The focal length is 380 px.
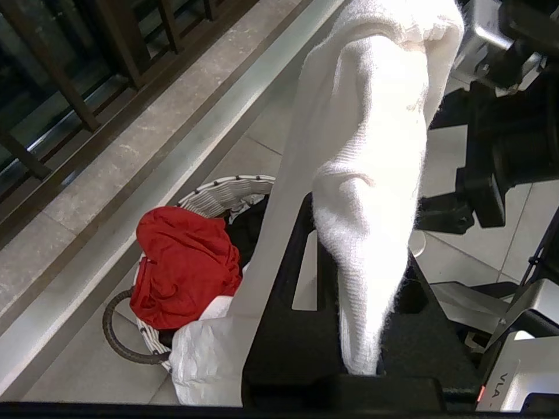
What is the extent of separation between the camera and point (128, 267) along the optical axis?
3.196 feet

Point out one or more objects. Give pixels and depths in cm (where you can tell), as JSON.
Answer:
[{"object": "laundry basket", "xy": [225, 188], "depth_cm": 73.2}, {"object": "red cloth", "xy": [184, 268], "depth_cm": 61.0}, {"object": "stone ledge", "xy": [108, 191], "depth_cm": 77.7}, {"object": "garment", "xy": [376, 116]}]

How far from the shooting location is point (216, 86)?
0.897 meters

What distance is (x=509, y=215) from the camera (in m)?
1.052

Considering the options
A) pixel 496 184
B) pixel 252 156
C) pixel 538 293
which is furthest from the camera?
pixel 252 156

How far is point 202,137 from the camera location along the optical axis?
1009 millimetres

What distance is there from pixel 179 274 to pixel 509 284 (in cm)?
65.9

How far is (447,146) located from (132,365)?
1.060 metres

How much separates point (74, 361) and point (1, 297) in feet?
0.942

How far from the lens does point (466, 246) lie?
1.011 metres

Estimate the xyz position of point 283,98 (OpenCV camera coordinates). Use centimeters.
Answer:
(1.7, -35.8, 123.0)

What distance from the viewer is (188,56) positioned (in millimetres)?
886

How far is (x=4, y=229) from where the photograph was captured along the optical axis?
69.7 cm

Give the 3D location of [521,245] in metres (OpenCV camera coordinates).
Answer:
(0.680, 0.100, 1.011)

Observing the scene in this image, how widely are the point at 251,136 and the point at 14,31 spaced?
24.97 inches

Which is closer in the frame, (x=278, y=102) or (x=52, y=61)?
(x=52, y=61)

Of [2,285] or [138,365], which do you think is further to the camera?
[138,365]

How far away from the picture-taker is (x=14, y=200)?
2.319 ft
